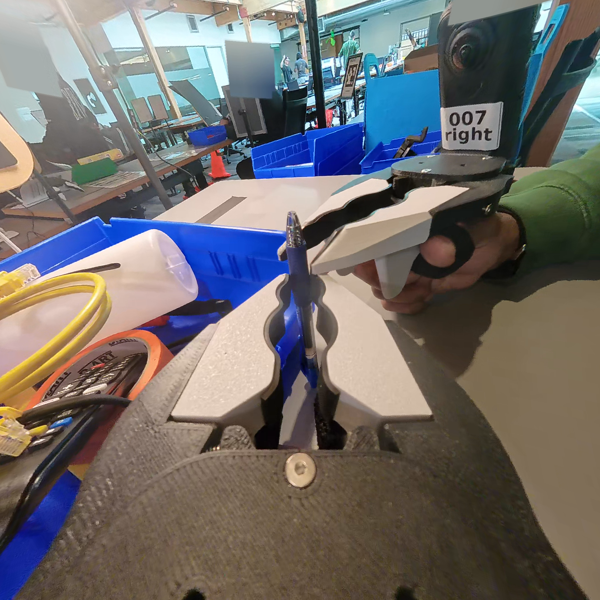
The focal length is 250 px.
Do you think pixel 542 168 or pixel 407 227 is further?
pixel 542 168

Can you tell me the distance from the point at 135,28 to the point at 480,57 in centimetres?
769.2

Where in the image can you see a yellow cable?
[83, 314]

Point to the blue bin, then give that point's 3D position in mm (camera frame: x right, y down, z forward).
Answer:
(194, 237), at (-104, -63, 250)

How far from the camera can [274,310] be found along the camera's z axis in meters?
0.102

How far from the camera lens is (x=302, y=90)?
205.7 centimetres

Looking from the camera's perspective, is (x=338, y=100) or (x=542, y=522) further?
(x=338, y=100)

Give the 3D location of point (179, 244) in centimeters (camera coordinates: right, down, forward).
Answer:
(-12.6, -5.8, 26.5)

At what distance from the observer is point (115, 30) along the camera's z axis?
4.750 m

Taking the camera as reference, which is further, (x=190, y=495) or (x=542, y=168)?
(x=542, y=168)

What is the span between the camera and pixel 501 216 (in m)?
0.198

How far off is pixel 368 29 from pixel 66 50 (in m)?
5.465

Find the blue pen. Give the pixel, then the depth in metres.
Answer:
[300,282], 0.139 metres

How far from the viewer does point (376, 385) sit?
0.072 m

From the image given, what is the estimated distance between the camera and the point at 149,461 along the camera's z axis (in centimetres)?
5.5

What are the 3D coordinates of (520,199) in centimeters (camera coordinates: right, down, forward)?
(18.9, -8.7, 21.6)

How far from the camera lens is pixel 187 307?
10.65 inches

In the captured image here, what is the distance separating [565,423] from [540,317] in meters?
0.096

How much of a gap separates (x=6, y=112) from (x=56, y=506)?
18.945 ft

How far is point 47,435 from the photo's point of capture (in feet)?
0.339
